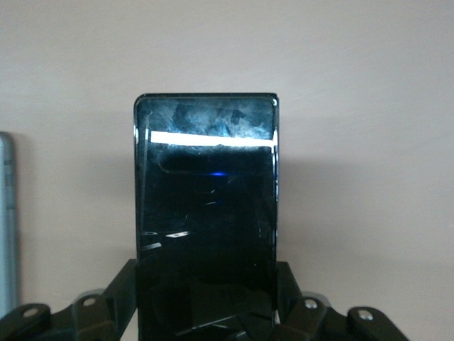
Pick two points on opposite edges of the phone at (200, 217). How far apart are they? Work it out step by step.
True span ≈ 7.0 cm
Endpoints: (136, 217), (277, 217)
Apparent span = 277 - 136 = 141 px
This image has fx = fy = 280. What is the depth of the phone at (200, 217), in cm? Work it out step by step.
Depth = focal length * true span / apparent span = 280 * 7.0 / 141 = 13.9 cm
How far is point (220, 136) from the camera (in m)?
0.133
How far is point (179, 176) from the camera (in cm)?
13.4
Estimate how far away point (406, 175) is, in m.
0.173
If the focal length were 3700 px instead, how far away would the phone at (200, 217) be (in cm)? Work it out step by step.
Depth = focal length * true span / apparent span = 3700 * 7.0 / 141 = 183.7 cm
